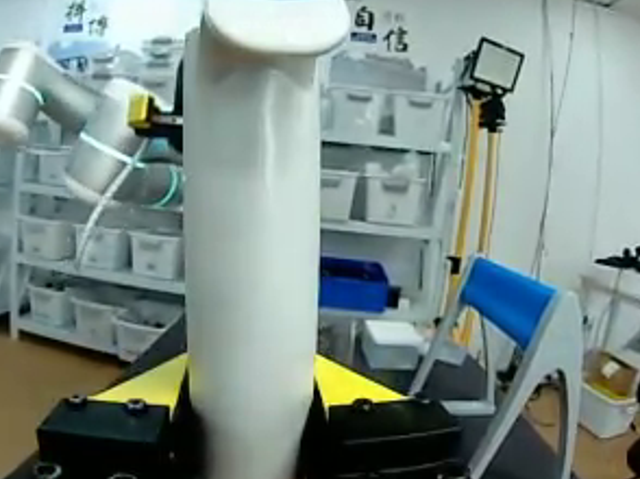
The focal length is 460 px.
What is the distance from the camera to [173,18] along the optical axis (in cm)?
261.1

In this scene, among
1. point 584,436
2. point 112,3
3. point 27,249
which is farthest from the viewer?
point 112,3

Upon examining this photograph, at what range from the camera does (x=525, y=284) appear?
502 mm

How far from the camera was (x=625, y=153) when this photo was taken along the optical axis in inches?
106.63

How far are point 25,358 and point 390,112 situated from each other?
93.13 inches

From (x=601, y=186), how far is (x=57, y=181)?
346.0 centimetres

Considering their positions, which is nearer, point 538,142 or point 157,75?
point 157,75

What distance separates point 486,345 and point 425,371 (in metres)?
0.11

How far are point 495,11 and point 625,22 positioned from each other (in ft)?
3.86

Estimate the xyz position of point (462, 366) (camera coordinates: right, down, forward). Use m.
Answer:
(0.307, 0.272, 0.922)

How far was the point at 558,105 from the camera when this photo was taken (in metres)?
2.67

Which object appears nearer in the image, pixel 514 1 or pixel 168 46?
pixel 168 46

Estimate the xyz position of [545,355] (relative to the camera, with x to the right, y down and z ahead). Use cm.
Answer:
(22.8, 11.9, 41.2)

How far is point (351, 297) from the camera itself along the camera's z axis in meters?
2.17

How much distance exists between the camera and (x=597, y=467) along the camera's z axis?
1.67m

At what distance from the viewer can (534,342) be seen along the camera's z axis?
1.373 ft

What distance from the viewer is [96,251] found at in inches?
89.08
